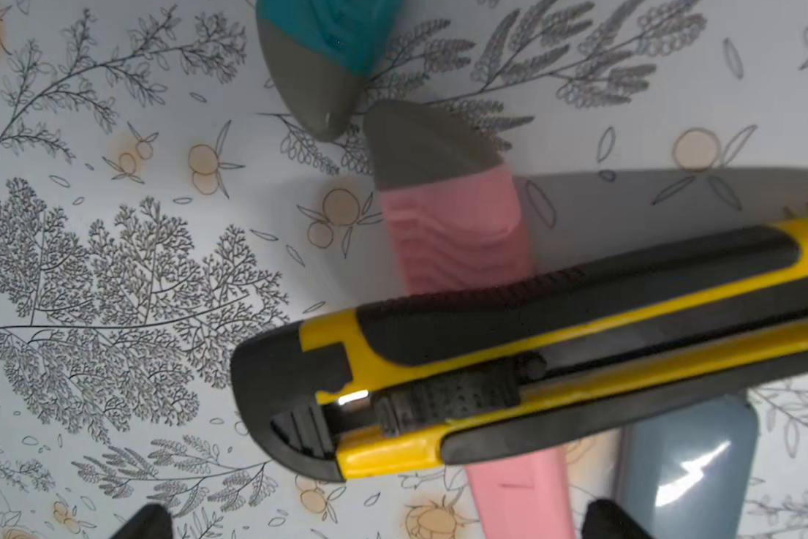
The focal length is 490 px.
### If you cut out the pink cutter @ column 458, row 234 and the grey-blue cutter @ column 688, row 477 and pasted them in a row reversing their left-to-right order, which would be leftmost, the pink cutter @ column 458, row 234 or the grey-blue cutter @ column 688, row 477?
The grey-blue cutter.

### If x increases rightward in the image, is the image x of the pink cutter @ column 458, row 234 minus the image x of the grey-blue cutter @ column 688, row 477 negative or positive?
Negative.

